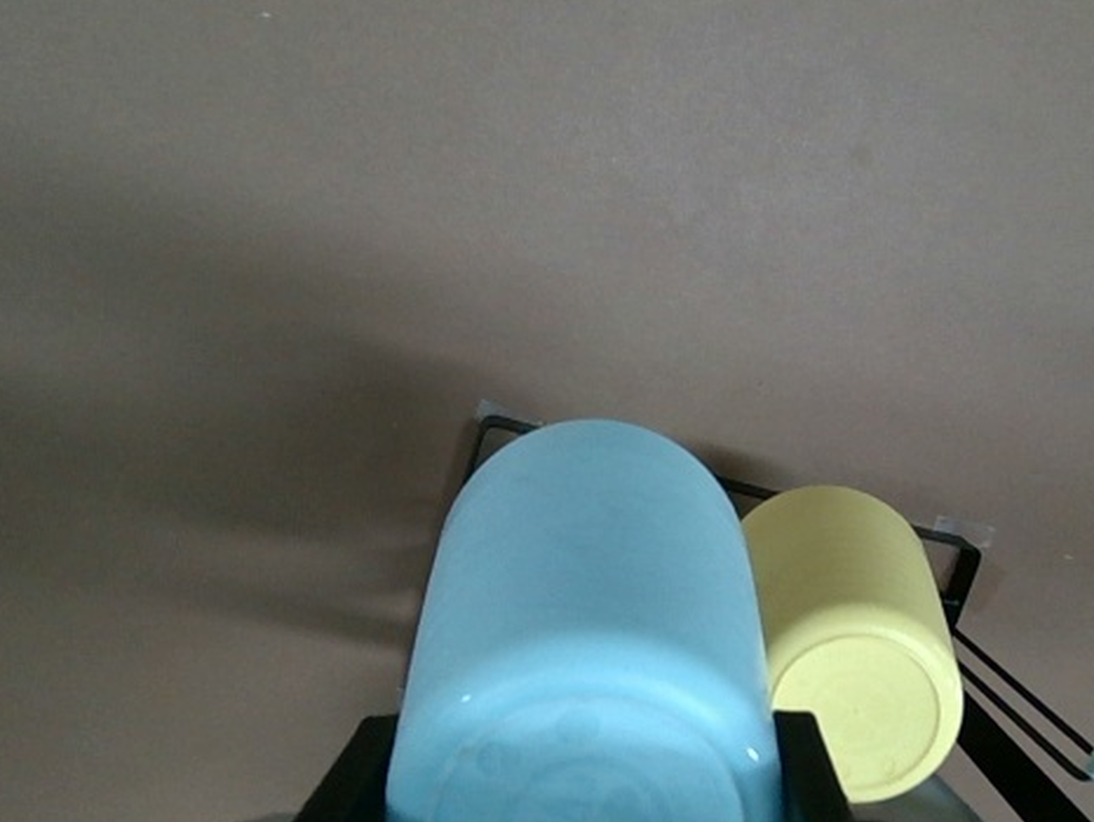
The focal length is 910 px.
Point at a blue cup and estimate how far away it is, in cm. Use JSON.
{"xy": [585, 785], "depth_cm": 12.6}
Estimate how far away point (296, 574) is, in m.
0.361
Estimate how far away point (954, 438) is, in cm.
40.6
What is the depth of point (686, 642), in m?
0.132
